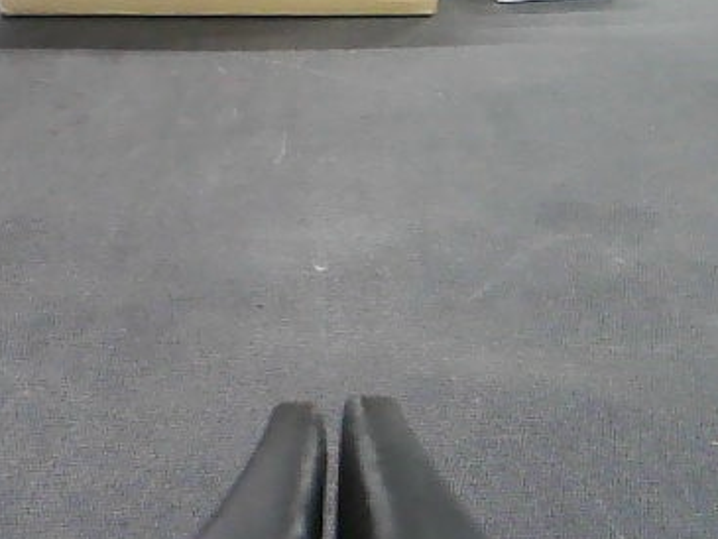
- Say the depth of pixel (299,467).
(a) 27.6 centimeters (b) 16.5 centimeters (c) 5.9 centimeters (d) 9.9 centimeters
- (d)
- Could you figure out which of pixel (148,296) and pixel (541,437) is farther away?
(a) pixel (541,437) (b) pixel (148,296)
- (b)
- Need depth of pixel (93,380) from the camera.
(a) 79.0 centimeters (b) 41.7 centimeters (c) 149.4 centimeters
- (b)
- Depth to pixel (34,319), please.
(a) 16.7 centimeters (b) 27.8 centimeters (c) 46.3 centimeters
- (c)
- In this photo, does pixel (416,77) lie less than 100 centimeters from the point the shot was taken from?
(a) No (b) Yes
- (b)
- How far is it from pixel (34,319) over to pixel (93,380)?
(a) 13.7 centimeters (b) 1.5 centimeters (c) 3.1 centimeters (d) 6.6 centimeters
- (d)
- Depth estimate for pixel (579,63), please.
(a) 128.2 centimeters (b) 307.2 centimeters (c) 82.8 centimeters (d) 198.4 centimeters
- (c)
